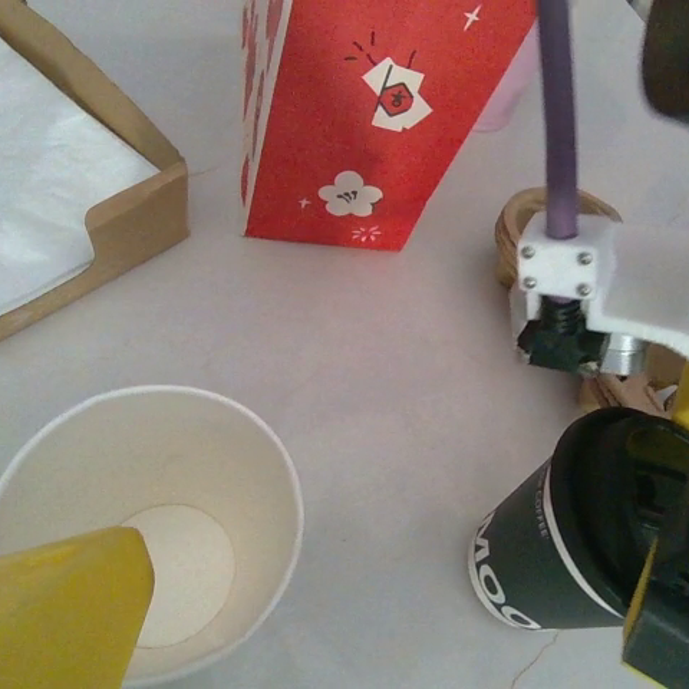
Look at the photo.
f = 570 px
Input: If the white paper cup at (180, 465) were pulled directly toward the black coffee cup at (559, 553), would it move to the right or left in the image?
Output: Right.
Input: With left and right reversed by mistake, which of the black coffee cup at (559, 553) or the white paper cup at (180, 465) would be picked as 'the one on the left'?
Output: The black coffee cup.
